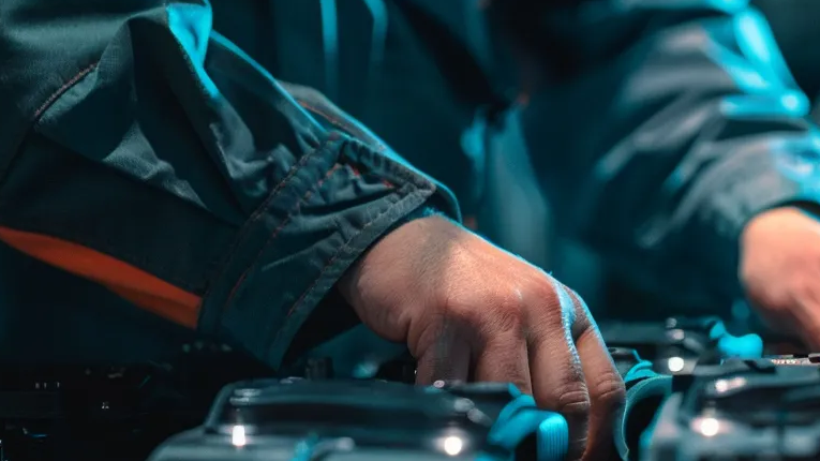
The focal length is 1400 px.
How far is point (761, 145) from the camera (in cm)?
94.6
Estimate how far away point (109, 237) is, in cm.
63.1
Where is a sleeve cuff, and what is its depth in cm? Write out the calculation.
Pixel: (311, 240)
Edge pixels: (206, 332), (396, 160)
Size in pixels = √((396 - 206)² + (332 - 160)²) = 256 px
True size ≈ 11.3 cm
Distance from the camera = focal length · true size / size in pixels = 1400 · 11.3 / 256 = 61.8 cm
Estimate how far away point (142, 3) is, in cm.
64.3
